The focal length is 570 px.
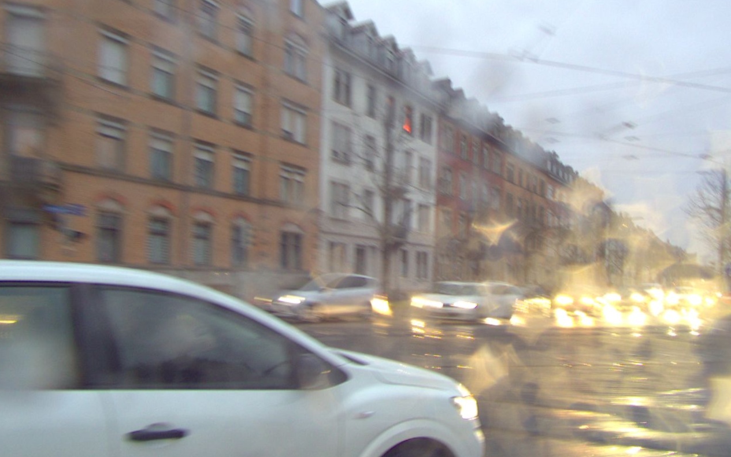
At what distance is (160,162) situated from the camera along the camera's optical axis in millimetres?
25608

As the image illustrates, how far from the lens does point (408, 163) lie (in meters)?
43.9

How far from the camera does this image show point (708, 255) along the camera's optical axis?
27.2 m

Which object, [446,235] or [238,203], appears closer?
[238,203]

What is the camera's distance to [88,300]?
2367mm

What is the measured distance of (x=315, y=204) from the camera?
111 feet

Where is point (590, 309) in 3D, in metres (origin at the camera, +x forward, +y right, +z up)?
(28.94, 11.63, -4.03)

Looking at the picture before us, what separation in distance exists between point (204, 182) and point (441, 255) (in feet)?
83.5

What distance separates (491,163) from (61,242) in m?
46.6

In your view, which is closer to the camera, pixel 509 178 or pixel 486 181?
pixel 486 181

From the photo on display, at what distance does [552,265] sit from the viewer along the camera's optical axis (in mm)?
76465

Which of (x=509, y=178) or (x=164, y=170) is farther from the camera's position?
(x=509, y=178)

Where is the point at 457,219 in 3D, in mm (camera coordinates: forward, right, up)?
(51483, 8323, 760)

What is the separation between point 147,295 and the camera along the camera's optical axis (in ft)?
8.07

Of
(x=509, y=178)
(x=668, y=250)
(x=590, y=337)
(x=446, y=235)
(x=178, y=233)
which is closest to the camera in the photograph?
(x=590, y=337)

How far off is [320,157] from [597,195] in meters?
25.3

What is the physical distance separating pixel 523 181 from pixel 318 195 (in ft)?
129

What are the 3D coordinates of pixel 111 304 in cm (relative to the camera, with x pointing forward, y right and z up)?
(236, -105, -30)

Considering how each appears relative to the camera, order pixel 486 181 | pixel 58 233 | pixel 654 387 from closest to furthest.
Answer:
pixel 654 387 → pixel 58 233 → pixel 486 181

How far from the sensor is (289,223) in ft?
105

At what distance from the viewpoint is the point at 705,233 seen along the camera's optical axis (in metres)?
27.3

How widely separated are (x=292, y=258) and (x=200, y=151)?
27.4 ft

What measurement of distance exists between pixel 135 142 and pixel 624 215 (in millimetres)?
29421
